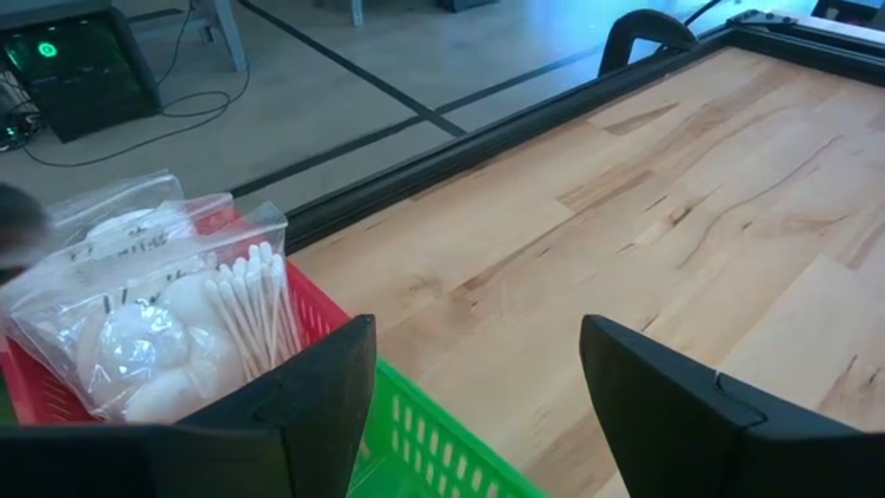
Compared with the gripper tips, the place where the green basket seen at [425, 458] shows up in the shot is lower.
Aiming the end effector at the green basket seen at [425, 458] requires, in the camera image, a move down.
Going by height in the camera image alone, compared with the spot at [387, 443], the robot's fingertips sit higher.
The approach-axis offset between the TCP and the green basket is 0.05 m.
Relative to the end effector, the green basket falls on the left.
